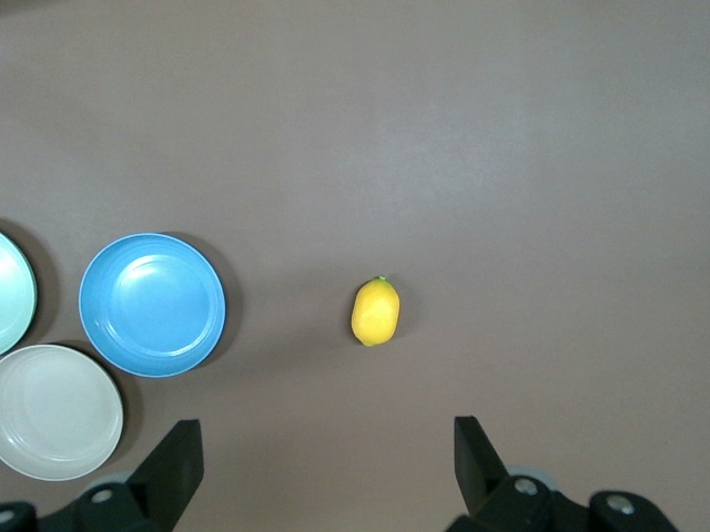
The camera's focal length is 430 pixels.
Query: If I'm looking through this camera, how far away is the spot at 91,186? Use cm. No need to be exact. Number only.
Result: 58
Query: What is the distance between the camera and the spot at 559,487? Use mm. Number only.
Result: 623
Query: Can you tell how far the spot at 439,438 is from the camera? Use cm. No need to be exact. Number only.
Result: 62
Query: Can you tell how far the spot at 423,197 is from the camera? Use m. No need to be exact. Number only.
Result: 0.58
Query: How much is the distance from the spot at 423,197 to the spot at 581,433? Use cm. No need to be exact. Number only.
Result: 41
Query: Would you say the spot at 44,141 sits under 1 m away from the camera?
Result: Yes
